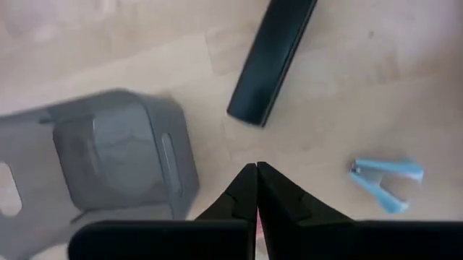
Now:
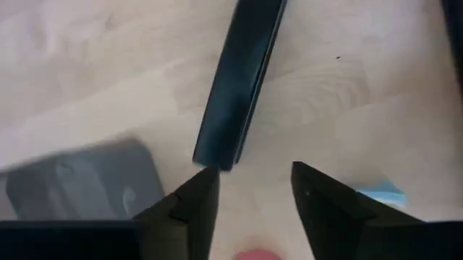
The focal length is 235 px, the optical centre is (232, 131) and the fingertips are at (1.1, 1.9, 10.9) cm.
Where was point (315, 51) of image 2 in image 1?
[349, 27]
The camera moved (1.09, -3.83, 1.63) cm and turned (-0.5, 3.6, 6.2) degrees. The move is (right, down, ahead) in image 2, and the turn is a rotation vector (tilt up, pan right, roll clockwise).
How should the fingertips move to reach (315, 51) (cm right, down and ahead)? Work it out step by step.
Match in image 1: (349, 27)
Lens distortion: small
With the camera's turn undone = (349, 27) rotated by (0.5, -3.6, -6.2) degrees = (320, 16)
Disparity in y = 16 - 51 = -35 px
Pixels from centre = 16 - 131 = -115 px
Depth = (focal length × move down - pixels from centre × move ahead) / disparity = (235 × (-3.83) - (-115) × 1.63) / (-35) = (-900.05 - (-187.45)) / (-35) = -712.6 / (-35) = 20.4 cm
Right of the camera = (x - centre x) × depth / focal length = (315 - 232) × 20.4 / 235 = 7.2 cm
Down from the camera = (y - centre y) × depth / focal length = (51 - 131) × 20.4 / 235 = -6.9 cm
Offset = (right, down, depth) - fingertips = (7.2, -6.9, 20.4) - (1.1, 1.9, 10.9) = (6.1, -8.8, 9.5) cm
Would the fingertips close on that exact spot? no
